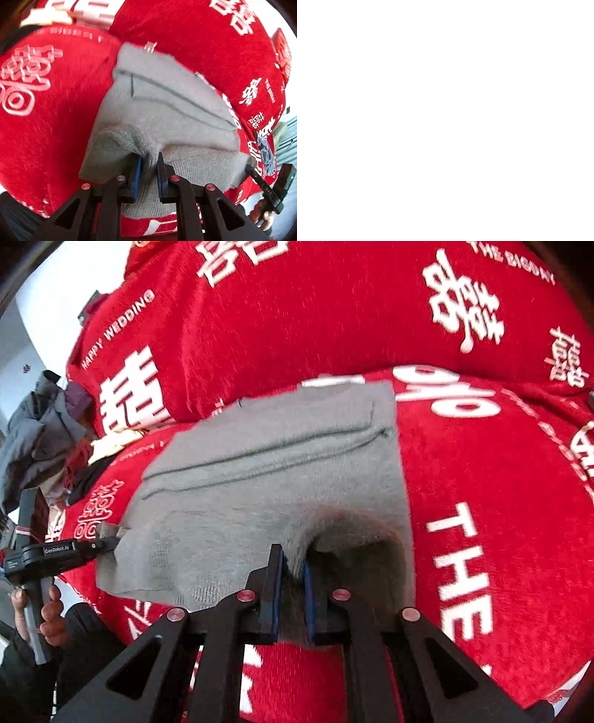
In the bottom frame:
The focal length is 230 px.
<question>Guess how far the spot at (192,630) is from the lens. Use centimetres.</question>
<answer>6.4</answer>
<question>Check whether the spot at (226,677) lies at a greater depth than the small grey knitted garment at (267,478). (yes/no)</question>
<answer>No.</answer>
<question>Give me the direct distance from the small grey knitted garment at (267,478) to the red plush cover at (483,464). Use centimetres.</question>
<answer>22.8</answer>
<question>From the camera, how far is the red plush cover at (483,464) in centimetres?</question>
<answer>16.5</answer>
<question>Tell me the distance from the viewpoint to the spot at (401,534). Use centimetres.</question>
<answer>15.2</answer>
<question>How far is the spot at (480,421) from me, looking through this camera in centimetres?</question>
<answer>20.4</answer>
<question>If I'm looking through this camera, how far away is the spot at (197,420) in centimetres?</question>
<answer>57.4</answer>
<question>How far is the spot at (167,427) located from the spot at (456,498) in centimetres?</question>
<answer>69.4</answer>
